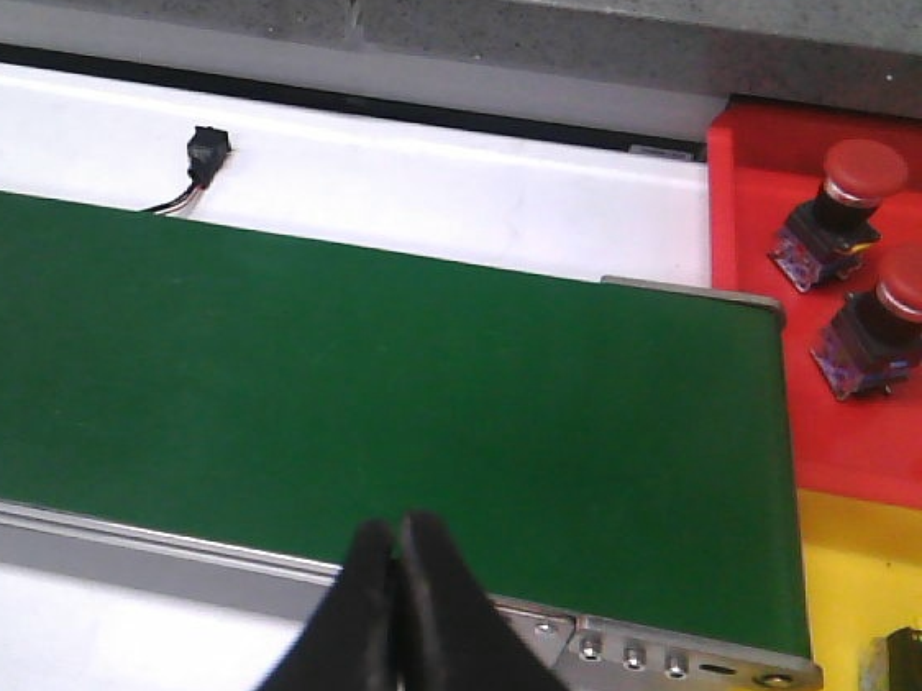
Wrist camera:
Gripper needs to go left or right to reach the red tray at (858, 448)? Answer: Right, judging by the image.
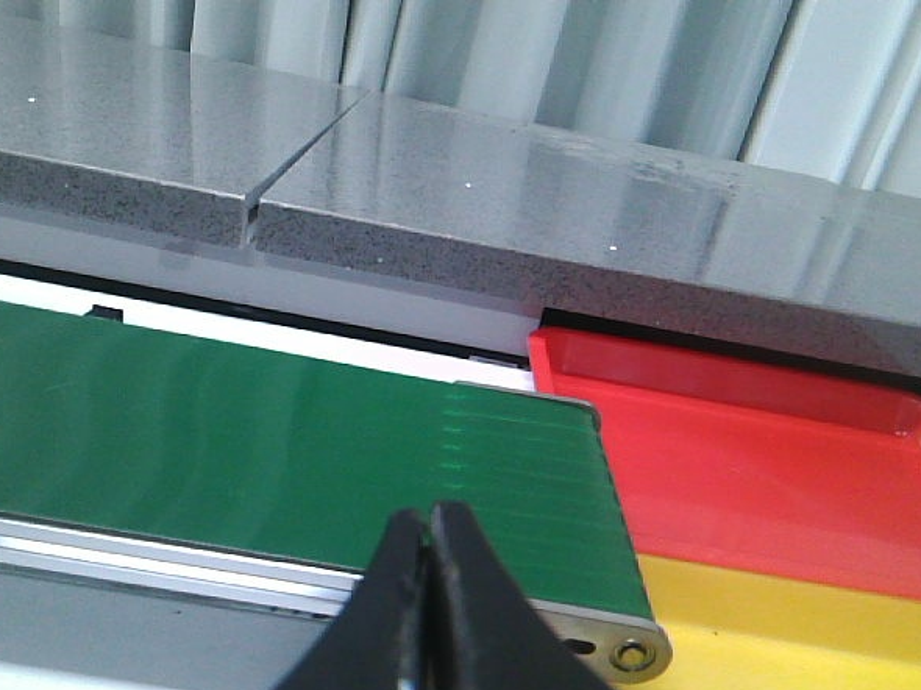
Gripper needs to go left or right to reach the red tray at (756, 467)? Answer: Right, judging by the image.
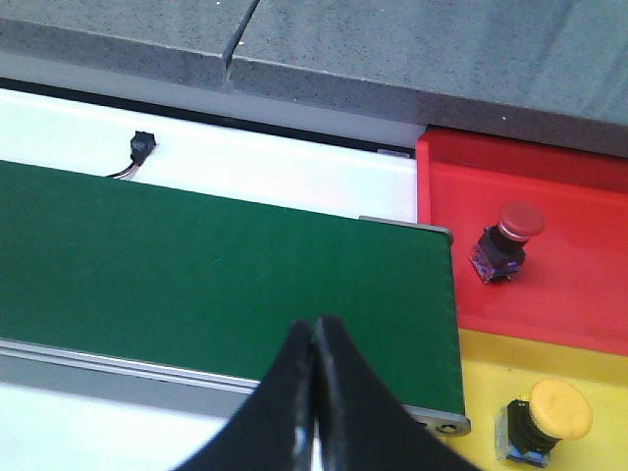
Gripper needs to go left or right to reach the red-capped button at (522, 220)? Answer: Right, judging by the image.
